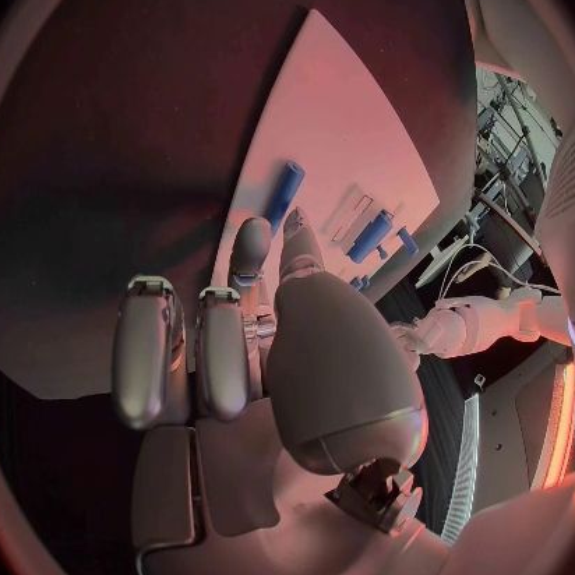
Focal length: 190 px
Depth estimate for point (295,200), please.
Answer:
Estimated at 14.7 cm.
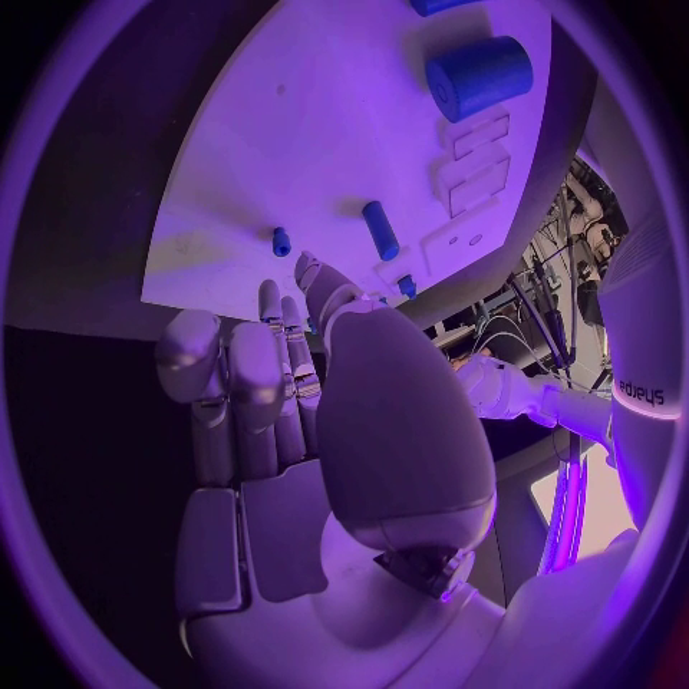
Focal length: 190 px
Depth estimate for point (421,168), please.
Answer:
Estimated at 12.6 cm.
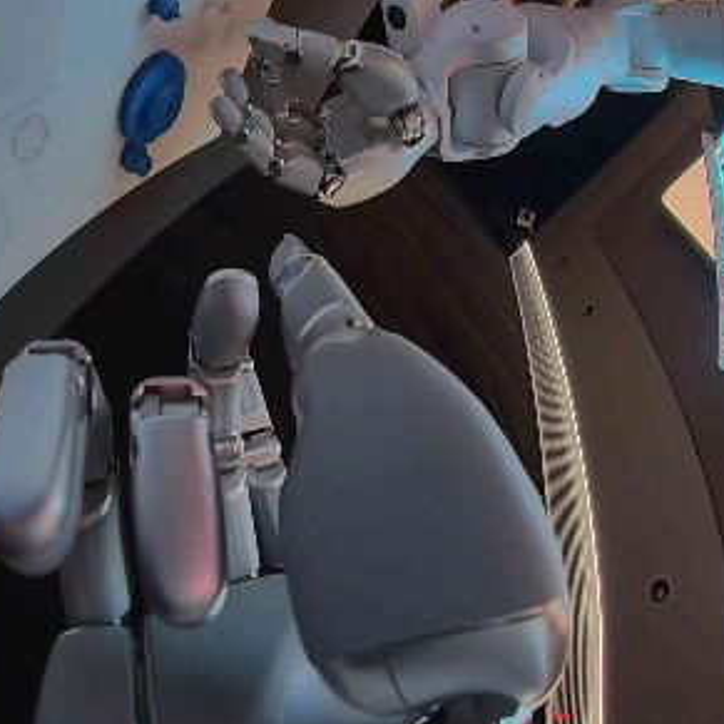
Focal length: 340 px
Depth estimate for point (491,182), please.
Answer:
Estimated at 282.6 cm.
